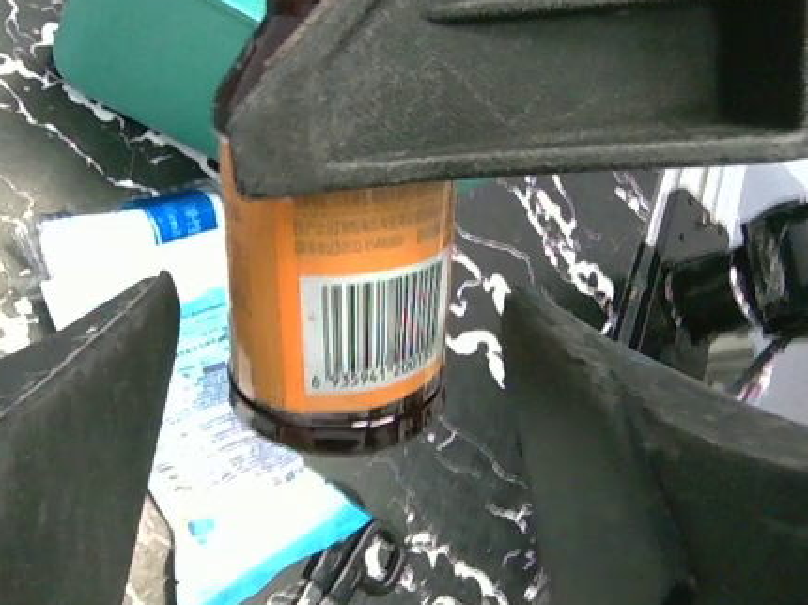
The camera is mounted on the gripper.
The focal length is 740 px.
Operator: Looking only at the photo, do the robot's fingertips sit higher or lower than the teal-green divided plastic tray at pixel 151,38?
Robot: lower
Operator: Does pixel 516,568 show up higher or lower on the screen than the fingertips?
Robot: lower
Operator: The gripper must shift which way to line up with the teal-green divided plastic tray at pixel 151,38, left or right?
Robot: left
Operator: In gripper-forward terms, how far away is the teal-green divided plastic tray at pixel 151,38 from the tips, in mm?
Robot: 169 mm
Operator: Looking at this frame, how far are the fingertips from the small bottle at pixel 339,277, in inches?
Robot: 1.2 in
